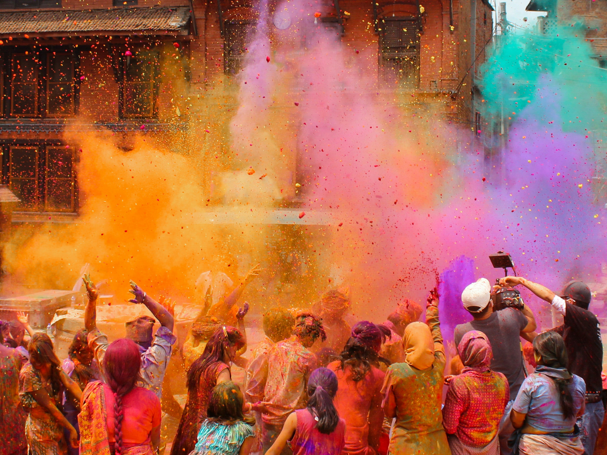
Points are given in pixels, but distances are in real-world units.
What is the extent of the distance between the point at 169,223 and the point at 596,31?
20954 mm

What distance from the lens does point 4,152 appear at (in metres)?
16.4

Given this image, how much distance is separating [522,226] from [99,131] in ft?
38.2

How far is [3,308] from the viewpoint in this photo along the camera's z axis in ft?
29.9

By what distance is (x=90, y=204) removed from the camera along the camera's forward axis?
15.6 m

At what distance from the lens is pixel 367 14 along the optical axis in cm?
1460

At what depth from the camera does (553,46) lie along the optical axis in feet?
62.2

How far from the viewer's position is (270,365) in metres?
4.08

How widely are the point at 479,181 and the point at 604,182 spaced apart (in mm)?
8247

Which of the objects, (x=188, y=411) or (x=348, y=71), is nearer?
(x=188, y=411)

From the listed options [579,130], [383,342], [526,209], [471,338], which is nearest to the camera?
[471,338]

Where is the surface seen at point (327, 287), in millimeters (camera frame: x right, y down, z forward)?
(478, 1215, 11010)

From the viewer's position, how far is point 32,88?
16.5 metres

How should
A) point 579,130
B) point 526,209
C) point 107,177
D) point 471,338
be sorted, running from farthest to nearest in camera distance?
point 579,130 → point 107,177 → point 526,209 → point 471,338

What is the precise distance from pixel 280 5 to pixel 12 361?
41.3 feet

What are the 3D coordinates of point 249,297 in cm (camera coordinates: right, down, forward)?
(-118, 153, 1198)

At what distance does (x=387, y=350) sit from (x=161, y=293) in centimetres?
810

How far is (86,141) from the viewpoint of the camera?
52.5 ft

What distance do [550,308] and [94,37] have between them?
13586 mm

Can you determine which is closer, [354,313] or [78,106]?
[354,313]

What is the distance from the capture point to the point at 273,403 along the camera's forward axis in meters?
3.97

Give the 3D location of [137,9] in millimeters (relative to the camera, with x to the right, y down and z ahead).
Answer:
(-4773, -6270, 15656)

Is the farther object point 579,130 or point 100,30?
point 579,130
